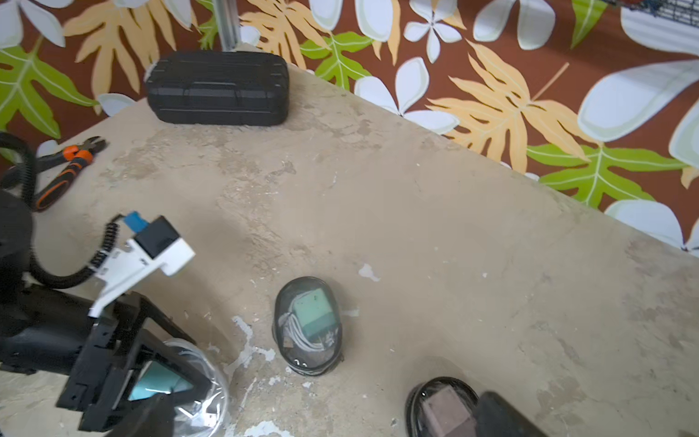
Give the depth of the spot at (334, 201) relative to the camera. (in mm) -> It's 497 millimetres away.
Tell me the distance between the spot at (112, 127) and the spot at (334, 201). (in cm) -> They're about 44.1 centimetres apart.
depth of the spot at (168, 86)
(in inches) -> Looks like 20.4 inches.
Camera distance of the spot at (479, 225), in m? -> Around 0.500 metres.
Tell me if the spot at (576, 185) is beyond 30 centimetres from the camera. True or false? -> true
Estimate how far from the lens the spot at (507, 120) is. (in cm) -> The spot at (507, 120) sits about 56.0 centimetres away.
